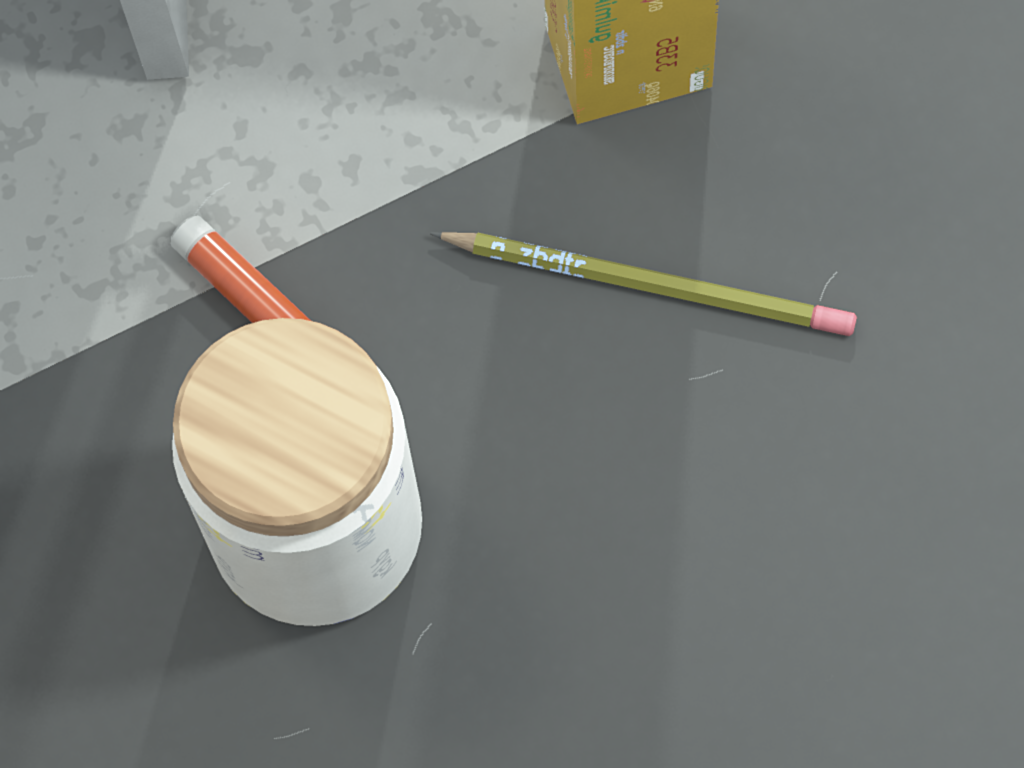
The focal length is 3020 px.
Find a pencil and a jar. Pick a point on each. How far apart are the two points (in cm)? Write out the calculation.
Pencil: pixel (654, 281), depth ≈ 97.3 cm
Jar: pixel (298, 471), depth ≈ 84.9 cm
Offset in the image plane ≈ 12.1 cm
Depth offset = 97.3 - 84.9 = 12.4 cm
Distance = sqrt(offset in the image plane^2 + depth offset^2) = sqrt(12.1^2 + 12.4^2) = 17.3 cm
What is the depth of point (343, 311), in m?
0.980
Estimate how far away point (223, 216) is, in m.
0.992
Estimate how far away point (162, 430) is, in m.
0.969
